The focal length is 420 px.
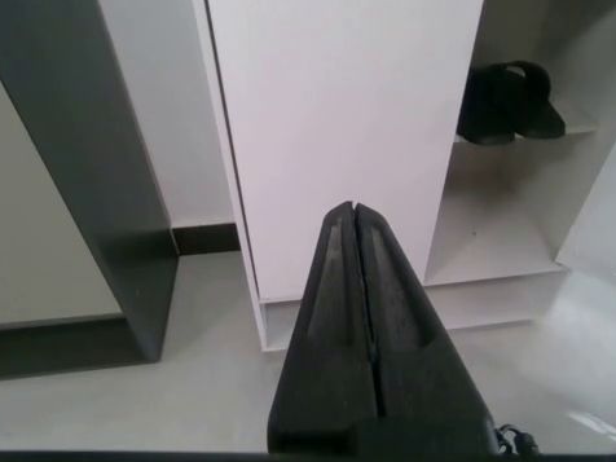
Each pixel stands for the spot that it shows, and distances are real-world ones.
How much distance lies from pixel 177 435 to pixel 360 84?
0.569 m

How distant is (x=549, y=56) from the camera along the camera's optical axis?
0.681m

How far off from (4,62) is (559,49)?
0.731 m

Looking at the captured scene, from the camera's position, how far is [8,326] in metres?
0.627

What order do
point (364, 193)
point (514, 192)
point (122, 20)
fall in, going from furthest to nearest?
point (514, 192), point (122, 20), point (364, 193)

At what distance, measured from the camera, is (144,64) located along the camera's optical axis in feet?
2.260

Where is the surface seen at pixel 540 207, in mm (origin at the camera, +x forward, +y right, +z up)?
(730, 405, 41)

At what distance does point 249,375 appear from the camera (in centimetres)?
71.4

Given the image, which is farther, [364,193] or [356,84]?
[364,193]

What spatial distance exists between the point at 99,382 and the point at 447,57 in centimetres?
70.8

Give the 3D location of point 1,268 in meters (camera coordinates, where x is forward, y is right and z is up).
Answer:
(0.555, -0.394, -0.049)

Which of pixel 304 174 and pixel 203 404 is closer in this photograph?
pixel 304 174

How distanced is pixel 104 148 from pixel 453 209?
591 mm

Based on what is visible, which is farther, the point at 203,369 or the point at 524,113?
the point at 203,369

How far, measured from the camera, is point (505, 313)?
0.754m

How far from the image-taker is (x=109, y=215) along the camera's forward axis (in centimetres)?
60.3

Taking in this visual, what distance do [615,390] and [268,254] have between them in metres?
0.621

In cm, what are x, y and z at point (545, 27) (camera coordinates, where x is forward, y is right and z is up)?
(69.1, 39.2, 33.5)

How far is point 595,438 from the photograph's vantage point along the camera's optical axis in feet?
2.090

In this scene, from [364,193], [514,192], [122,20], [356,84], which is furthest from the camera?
[514,192]

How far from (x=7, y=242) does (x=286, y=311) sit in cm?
43.5

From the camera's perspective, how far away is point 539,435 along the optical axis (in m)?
0.637

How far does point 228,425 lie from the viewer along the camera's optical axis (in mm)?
661
